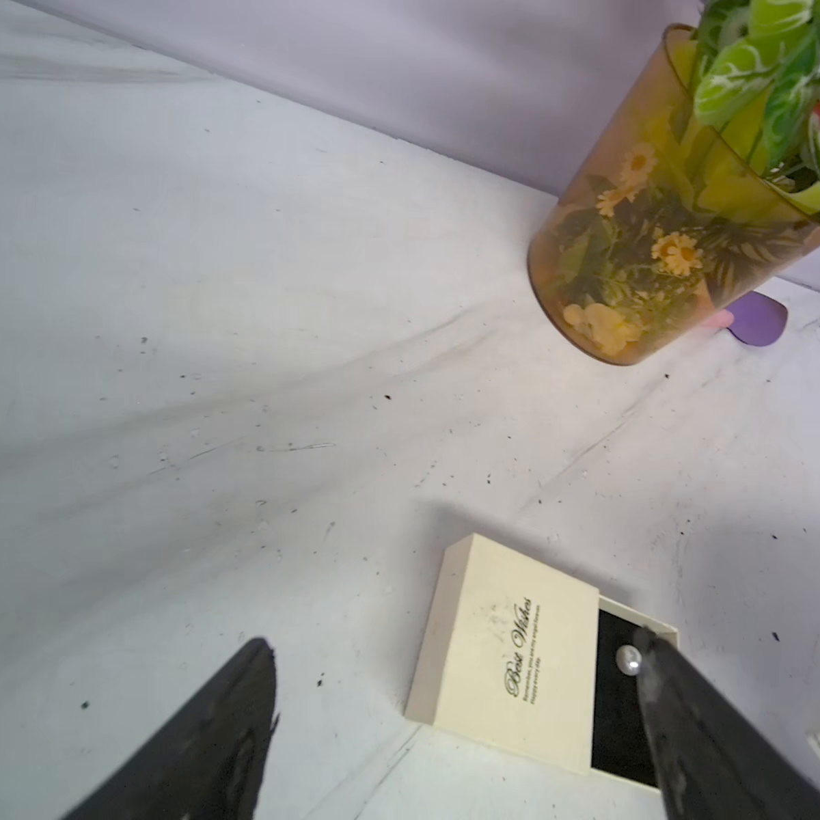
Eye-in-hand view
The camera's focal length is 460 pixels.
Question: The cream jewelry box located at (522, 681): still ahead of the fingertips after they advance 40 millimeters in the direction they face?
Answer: Yep.

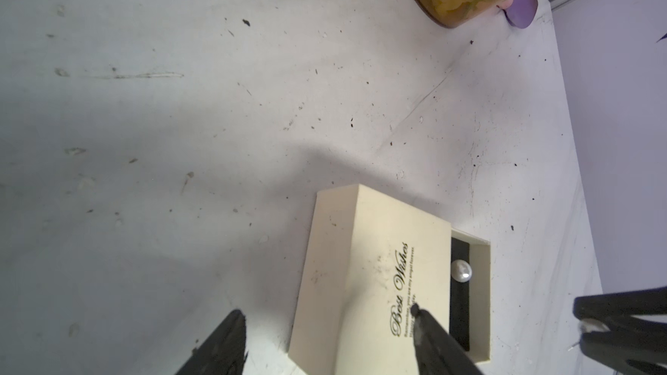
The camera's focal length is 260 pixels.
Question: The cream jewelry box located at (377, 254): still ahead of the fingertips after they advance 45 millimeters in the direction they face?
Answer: Nope.

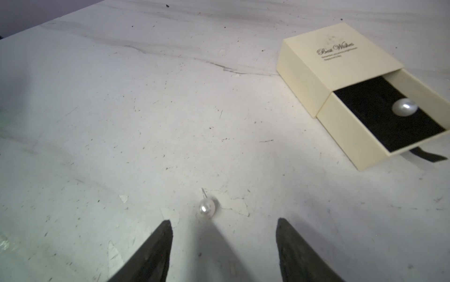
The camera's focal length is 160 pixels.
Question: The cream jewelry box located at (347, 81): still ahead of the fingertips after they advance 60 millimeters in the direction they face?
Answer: Yep.

